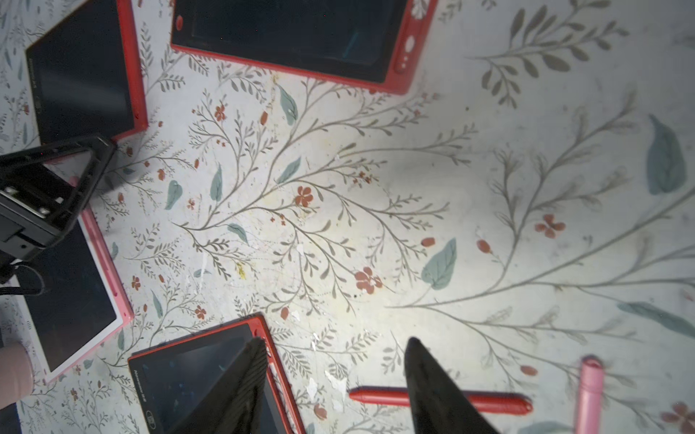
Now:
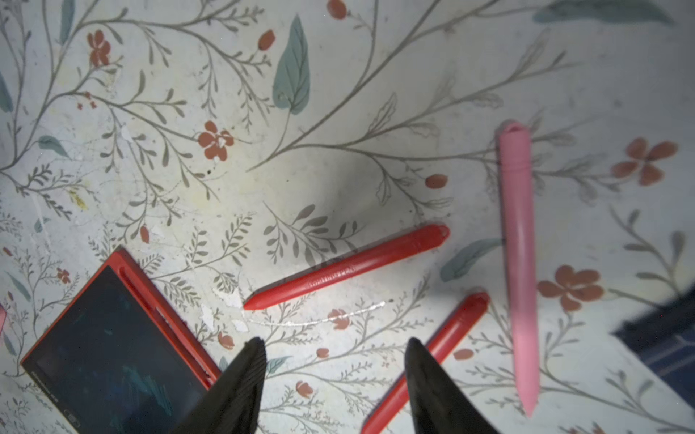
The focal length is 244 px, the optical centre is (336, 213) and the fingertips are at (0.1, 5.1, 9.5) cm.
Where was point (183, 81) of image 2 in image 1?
[358, 238]
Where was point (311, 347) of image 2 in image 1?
out of view
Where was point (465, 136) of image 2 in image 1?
[557, 352]
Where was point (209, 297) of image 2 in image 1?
[320, 375]
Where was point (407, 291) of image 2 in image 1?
out of view
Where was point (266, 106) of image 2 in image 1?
[414, 276]
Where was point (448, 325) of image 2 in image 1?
out of view
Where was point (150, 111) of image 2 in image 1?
[325, 243]
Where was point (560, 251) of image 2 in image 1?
out of view
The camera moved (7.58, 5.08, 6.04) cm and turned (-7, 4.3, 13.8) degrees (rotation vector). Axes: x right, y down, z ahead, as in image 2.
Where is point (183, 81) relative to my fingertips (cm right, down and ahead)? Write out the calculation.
Match in image 1: (358, 238)
Lens distortion: small
With the camera's turn undone = (358, 238) rotated by (7, -4.3, -13.8) degrees = (341, 205)
Shift in x = 341 - 183 = 158 px
Pixels from centre = 341 - 336 = 5 px
Depth = (focal length * move right - pixels from centre * move ahead) / shift = (244 * 7.58 - 5 * 6.04) / 158 = (1849.52 - 30.2) / 158 = 1819.32 / 158 = 11.5 cm
Right of the camera ≈ -7.2 cm
Down from the camera ≈ -5.8 cm
From the fingertips = (right, down, depth) - fingertips = (-7.2, -5.8, 11.5) - (0.1, 5.1, 9.5) = (-7.3, -10.9, 2.0) cm
Between the fingers? no
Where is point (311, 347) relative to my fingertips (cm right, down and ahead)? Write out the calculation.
Match in image 1: out of view, so can't triangulate
Depth ≈ 13.7 cm
Right of the camera ≈ -1.4 cm
Down from the camera ≈ 7.1 cm
From the fingertips = (right, down, depth) - fingertips = (-1.4, 7.1, 13.7) - (0.1, 5.1, 9.5) = (-1.5, 2.0, 4.2) cm
Between the fingers? no
